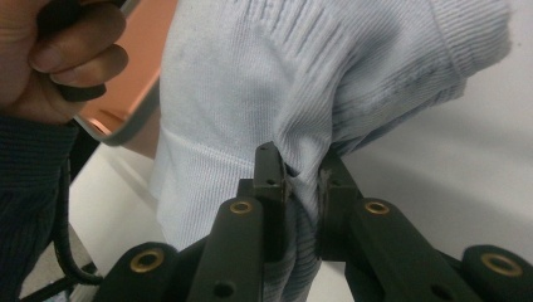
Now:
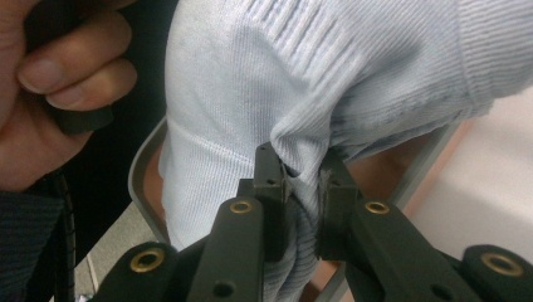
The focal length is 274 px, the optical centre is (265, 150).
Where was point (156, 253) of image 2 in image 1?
on the gripper
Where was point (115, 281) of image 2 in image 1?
on the gripper
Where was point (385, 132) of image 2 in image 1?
moved
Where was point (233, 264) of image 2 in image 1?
on the gripper
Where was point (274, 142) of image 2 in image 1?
moved
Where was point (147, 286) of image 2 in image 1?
on the gripper
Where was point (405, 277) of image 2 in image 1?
on the gripper
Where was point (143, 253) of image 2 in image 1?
on the gripper
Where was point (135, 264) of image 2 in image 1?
on the gripper
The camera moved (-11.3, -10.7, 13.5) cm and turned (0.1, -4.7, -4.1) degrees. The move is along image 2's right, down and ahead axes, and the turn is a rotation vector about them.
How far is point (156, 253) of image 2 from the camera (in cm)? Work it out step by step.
Same point in image 1: it moves with the camera, so can't triangulate
Depth by eye ≈ 5.9 cm
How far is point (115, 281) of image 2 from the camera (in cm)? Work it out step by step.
Same point in image 1: it moves with the camera, so can't triangulate
Depth by eye ≈ 5.2 cm
